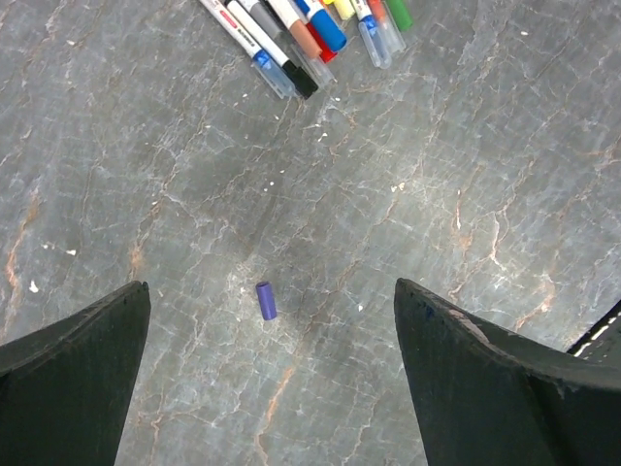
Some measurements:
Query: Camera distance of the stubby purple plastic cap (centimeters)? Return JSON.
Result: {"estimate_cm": 36.1}
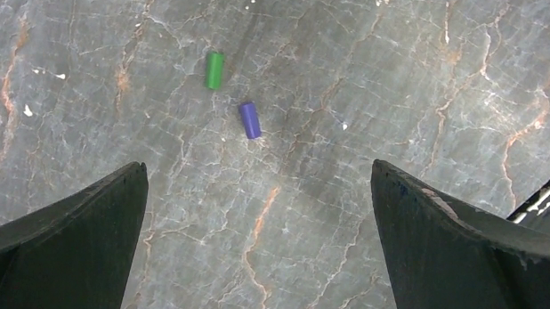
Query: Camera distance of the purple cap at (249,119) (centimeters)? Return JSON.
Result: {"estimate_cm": 33.0}
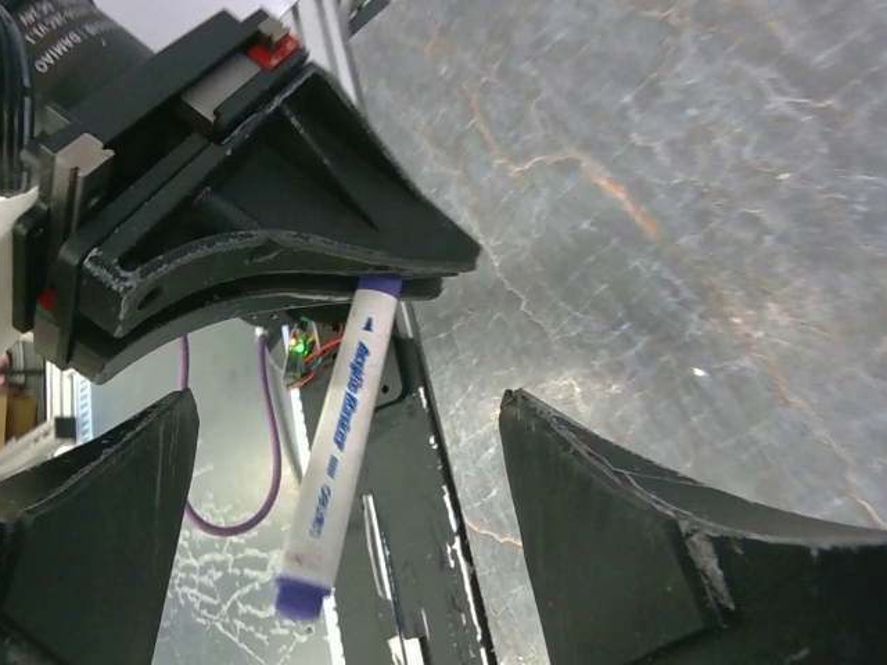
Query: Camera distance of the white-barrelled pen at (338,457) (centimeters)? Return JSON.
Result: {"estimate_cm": 15.3}
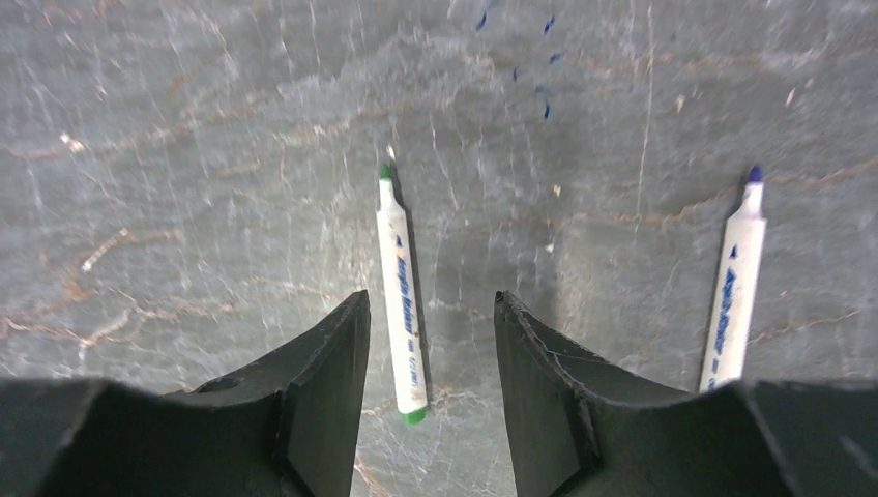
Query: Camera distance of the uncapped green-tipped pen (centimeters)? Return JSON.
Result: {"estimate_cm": 19.2}
